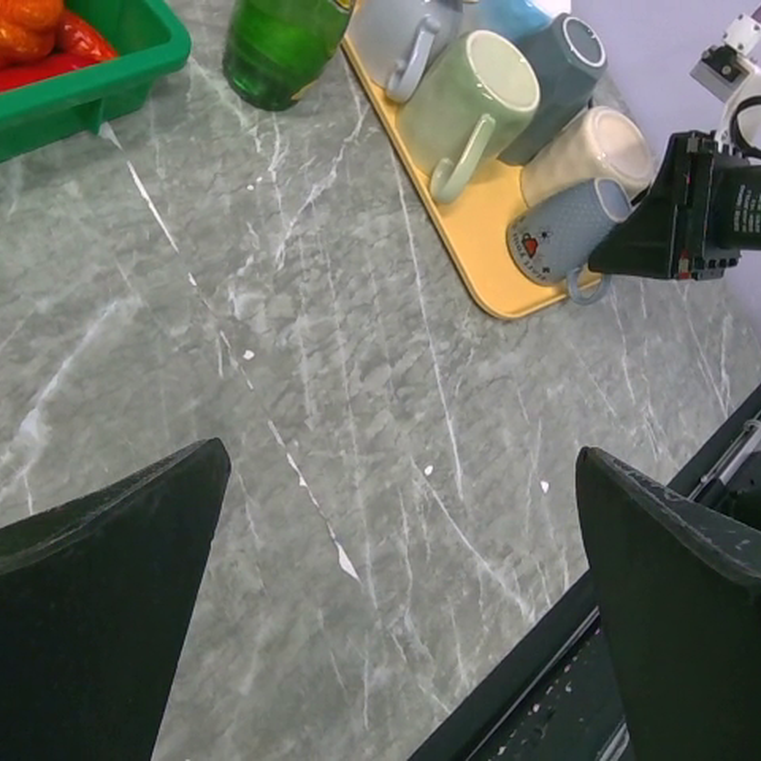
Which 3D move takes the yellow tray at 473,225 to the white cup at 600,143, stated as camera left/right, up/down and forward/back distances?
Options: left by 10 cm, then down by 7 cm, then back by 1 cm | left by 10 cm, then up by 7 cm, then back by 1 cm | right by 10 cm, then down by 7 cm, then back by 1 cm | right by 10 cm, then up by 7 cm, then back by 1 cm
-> right by 10 cm, then up by 7 cm, then back by 1 cm
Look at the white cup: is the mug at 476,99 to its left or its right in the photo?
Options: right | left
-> left
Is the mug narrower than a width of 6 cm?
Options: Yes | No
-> No
